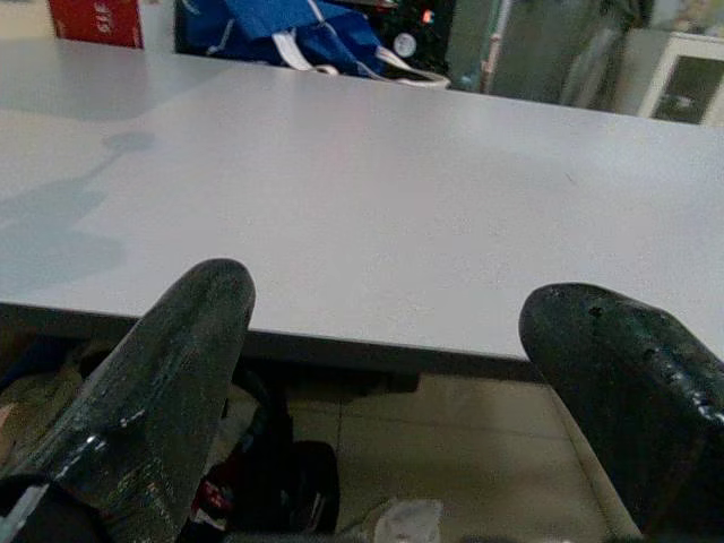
Input: Does the camera see point [328, 437] from a shorter distance than point [672, 416]? Yes or no?
Output: No.
Input: Which is more close to camera, point [72, 292] or point [396, 465]?
Output: Point [72, 292].
Input: how far away is point [69, 229] from the camera in this shot
Roughly is fine. Don't use digits.
Output: Two hundred thirty-nine millimetres.
Input: Let me check the distance from point [69, 229] to point [72, 292]. Roughly is fine. Don't use digits.
Output: Sixty millimetres.
Input: What depth does the camera see point [412, 515] at? Roughly is fine. Don't use digits.
Output: Eight hundred twenty-seven millimetres.
Input: Please estimate how far point [396, 465] lies from point [412, 515]. Roughly is fine. Don't use digits.
Output: One hundred twelve millimetres.
Input: What's the z-distance of point [203, 421] from the camera? Roughly is fine. Don't use digits.
Output: Seventy-three millimetres.
